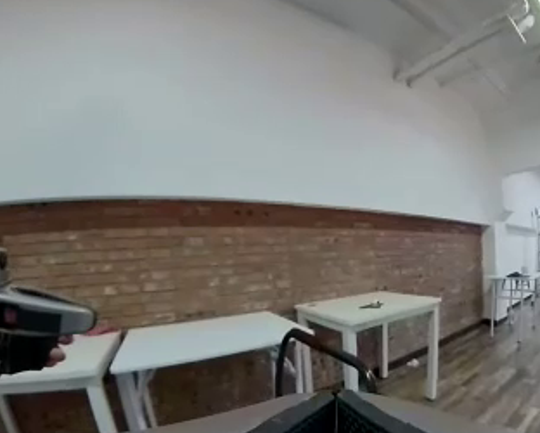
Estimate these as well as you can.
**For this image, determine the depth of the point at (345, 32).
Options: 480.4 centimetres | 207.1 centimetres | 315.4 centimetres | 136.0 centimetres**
207.1 centimetres

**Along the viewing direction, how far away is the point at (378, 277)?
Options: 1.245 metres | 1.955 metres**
1.955 metres

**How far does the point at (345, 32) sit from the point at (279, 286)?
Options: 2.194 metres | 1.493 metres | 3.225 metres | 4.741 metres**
2.194 metres

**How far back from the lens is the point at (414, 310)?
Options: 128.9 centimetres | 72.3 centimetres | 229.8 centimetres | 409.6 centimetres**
128.9 centimetres

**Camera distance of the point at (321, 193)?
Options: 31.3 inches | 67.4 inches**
67.4 inches

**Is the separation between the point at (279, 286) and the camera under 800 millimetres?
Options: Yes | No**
No

